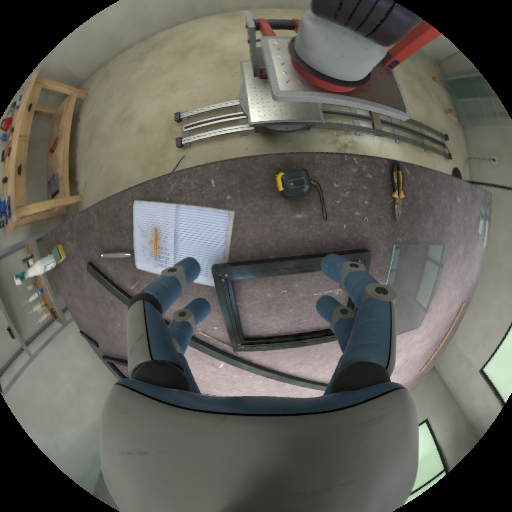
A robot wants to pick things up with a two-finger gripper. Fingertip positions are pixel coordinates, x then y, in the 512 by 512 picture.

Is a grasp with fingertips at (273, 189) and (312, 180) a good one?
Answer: Yes

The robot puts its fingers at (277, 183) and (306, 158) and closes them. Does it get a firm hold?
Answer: No

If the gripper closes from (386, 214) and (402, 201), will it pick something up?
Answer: No

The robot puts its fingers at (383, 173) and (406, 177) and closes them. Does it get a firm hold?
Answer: Yes

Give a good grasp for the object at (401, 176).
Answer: [[386, 186], [405, 189]]

